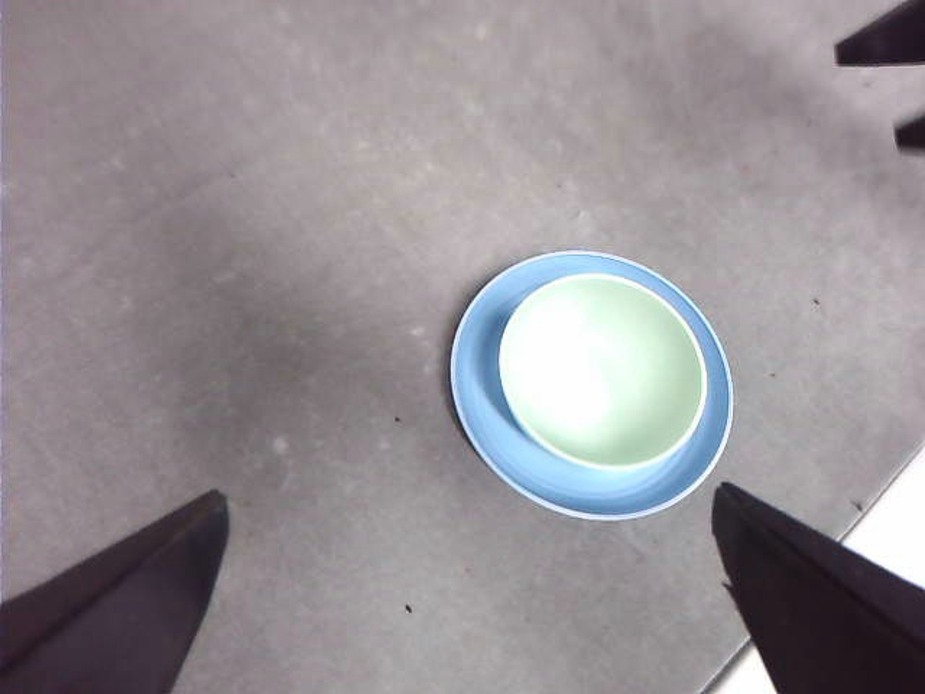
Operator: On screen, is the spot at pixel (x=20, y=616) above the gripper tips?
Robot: No.
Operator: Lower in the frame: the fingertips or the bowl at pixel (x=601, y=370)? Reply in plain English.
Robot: The fingertips are lower in the frame.
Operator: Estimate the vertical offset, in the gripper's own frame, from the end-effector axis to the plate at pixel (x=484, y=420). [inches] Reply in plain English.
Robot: The gripper should go 5.3 in down.
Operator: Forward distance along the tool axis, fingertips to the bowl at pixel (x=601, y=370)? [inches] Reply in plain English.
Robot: Around 13.6 in forward.
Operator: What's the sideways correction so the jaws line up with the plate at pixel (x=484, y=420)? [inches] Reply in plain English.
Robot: Something like 0.3 in to the right.
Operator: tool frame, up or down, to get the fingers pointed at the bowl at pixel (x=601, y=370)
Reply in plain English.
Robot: It's down.
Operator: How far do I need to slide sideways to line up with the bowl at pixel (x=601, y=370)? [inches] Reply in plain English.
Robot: Close to 3.7 in to the right.
